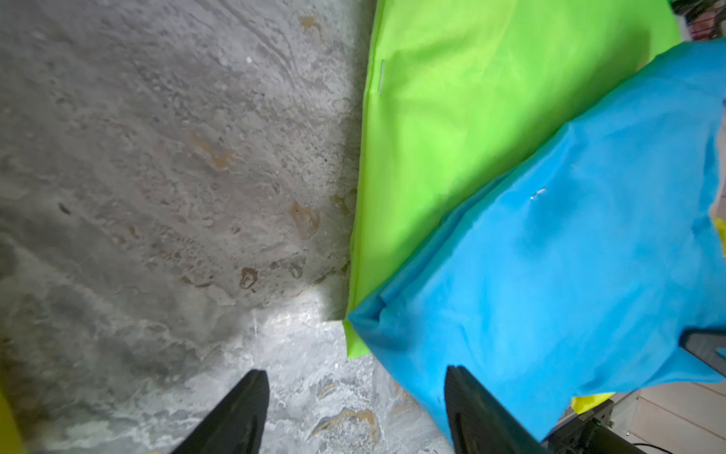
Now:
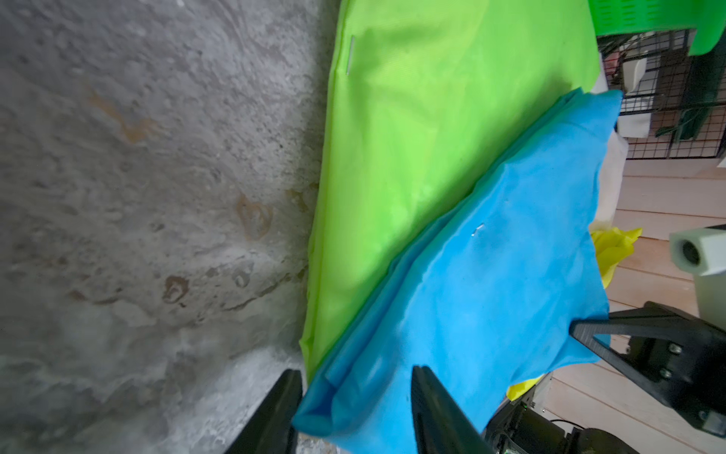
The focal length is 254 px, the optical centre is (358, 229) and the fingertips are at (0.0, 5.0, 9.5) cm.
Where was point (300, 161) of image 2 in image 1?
[341, 171]
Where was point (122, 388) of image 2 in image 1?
[213, 351]
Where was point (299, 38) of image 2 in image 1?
[339, 67]
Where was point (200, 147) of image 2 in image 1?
[264, 167]
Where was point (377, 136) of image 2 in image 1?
[407, 146]
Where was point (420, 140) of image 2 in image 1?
[448, 144]
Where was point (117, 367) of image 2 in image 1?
[210, 334]
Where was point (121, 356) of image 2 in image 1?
[213, 327]
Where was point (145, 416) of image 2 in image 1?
[229, 375]
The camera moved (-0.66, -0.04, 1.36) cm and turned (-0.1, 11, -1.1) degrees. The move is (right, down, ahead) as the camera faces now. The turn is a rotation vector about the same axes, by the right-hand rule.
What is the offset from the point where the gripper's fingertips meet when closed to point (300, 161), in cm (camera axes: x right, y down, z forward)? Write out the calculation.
Match in image 1: (341, 171)
Lens distortion: small
Without the rotation = (341, 171) rotated by (0.1, -11, 1.1) degrees = (292, 168)
Shift in x = 292 - 300 = -8 px, too small to triangulate
Depth ≈ 10.2 cm
Right of the camera ≈ -2.3 cm
Down from the camera ≈ -2.5 cm
Offset = (right, down, depth) - fingertips = (-2.3, -2.5, 10.2) - (0.0, 5.0, 9.5) = (-2.3, -7.5, 0.7) cm
Between the fingers? no
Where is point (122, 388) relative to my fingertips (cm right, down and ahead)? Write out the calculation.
Match in image 1: (213, 351)
Lens distortion: small
Without the rotation = (213, 351) rotated by (0.1, -11, 1.1) degrees = (137, 365)
Shift in y = 365 - 388 = -23 px
Pixels from centre = 365 - 229 = 136 px
Depth = (focal length × move down - pixels from centre × move ahead) / shift = (254 × (-0.04) - 136 × 1.36) / (-23) = (-10.16 - 184.96) / (-23) = -195.12 / (-23) = 8.5 cm
Right of the camera ≈ -7.9 cm
Down from the camera ≈ 5.0 cm
Offset = (right, down, depth) - fingertips = (-7.9, 5.0, 8.5) - (0.0, 5.0, 9.5) = (-7.9, 0.0, -1.0) cm
Between the fingers? no
